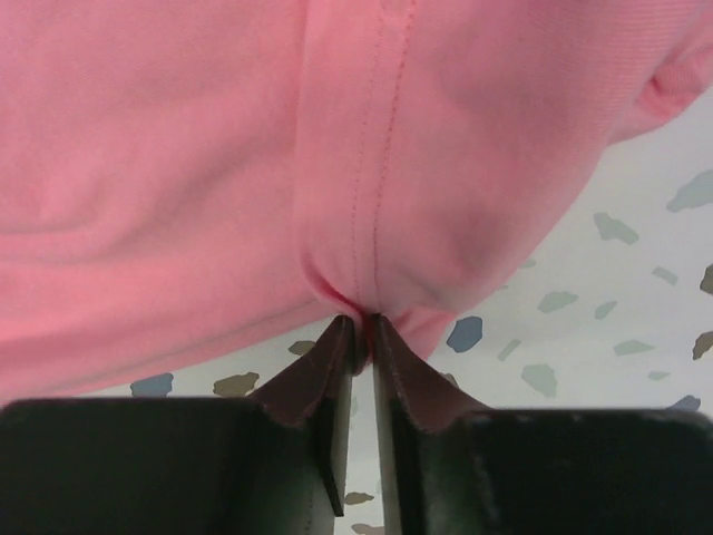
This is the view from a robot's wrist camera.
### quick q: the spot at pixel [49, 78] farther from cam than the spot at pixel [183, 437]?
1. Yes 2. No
1

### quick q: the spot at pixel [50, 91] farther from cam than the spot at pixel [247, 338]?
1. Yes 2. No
2

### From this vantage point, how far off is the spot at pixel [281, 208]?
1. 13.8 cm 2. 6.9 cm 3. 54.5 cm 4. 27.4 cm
1

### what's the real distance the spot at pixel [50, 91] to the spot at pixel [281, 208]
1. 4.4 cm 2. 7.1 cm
2

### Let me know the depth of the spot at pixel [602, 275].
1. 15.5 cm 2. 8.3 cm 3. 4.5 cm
1

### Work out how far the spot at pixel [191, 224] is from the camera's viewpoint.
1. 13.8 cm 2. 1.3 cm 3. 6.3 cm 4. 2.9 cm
1

